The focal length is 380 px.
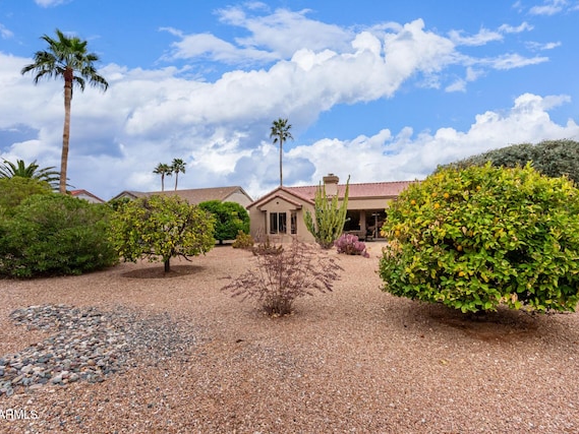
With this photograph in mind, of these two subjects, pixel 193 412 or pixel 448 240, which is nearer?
pixel 193 412

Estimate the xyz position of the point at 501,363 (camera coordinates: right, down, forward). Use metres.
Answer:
(2.58, 1.78, 4.60)

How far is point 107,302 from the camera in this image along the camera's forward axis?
791 centimetres

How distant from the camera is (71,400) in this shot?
12.2ft

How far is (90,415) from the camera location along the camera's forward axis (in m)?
3.48

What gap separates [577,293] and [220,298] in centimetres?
609

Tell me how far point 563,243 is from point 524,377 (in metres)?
1.84

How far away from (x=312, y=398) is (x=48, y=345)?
3.97 metres

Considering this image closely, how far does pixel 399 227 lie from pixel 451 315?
1981mm

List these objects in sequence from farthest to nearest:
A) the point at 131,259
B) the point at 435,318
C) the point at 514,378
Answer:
the point at 131,259
the point at 435,318
the point at 514,378

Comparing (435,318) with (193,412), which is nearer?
(193,412)

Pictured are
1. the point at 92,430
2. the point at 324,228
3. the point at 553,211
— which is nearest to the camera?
the point at 92,430

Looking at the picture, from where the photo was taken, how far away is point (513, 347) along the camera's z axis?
16.7ft

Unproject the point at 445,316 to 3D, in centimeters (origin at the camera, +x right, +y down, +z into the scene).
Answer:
(258, 166, 627)

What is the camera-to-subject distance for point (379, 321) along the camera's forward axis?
20.1ft

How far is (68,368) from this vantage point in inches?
175

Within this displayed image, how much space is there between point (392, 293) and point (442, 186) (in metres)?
1.79

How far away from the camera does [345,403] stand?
363 cm

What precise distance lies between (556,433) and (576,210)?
3247 millimetres

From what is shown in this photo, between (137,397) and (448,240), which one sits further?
(448,240)

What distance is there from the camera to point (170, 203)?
1094cm

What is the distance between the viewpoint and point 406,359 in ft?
15.3

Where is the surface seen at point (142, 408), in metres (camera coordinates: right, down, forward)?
(-1.38, 1.80, 3.57)
